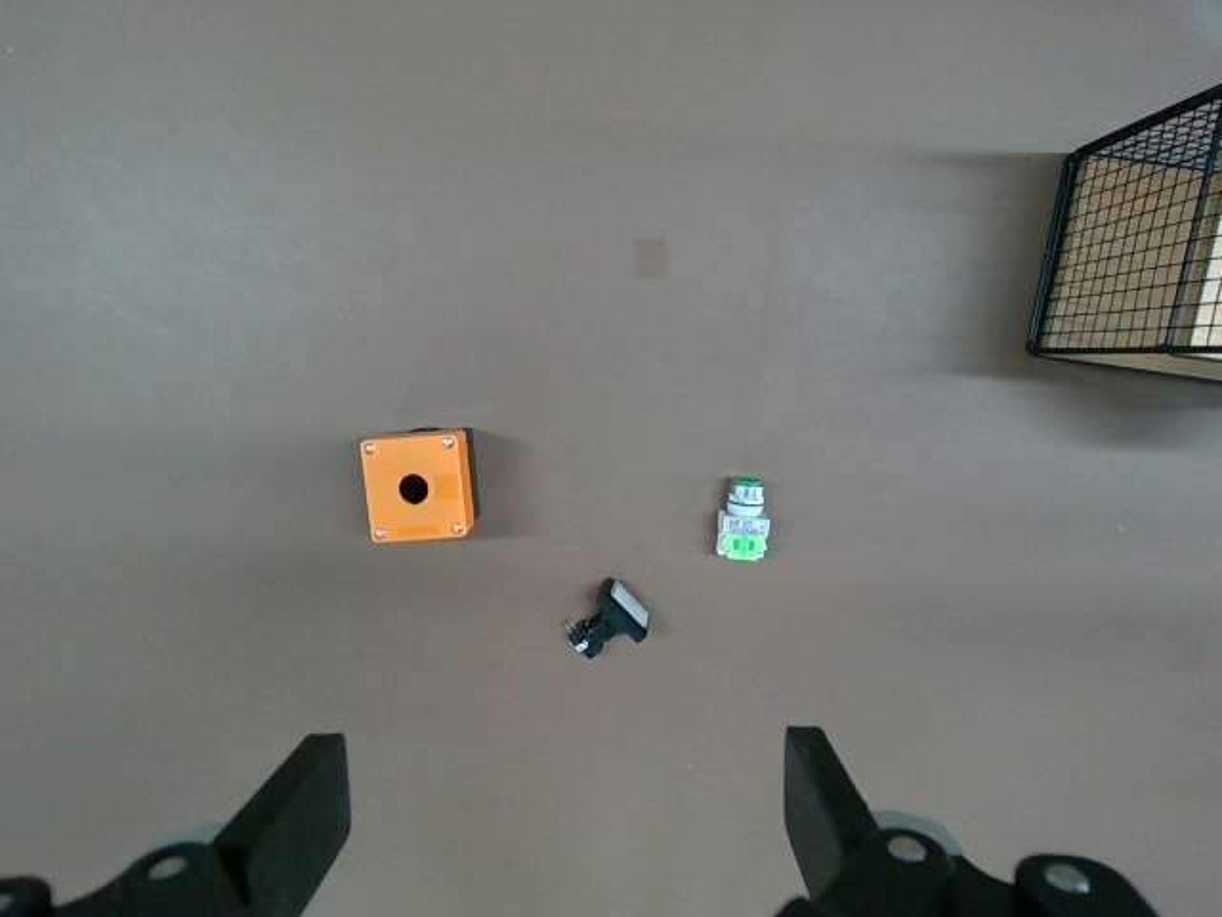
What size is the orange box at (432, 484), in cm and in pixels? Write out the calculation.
Real size ≈ 8.0 cm
Endpoints: (366, 490), (476, 481)
Apparent size = √((476 − 366)² + (490 − 481)²) = 110 px
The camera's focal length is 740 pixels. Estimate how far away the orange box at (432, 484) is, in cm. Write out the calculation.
Distance = focal length × real size ÷ apparent size = 740 × 8.0 ÷ 110 = 53.8 cm
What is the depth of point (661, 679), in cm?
63.2
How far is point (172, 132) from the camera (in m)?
0.56
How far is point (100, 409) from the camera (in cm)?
58.6
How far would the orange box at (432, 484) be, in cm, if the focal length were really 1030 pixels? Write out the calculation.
Distance = focal length × real size ÷ apparent size = 1030 × 8.0 ÷ 110 = 74.9 cm
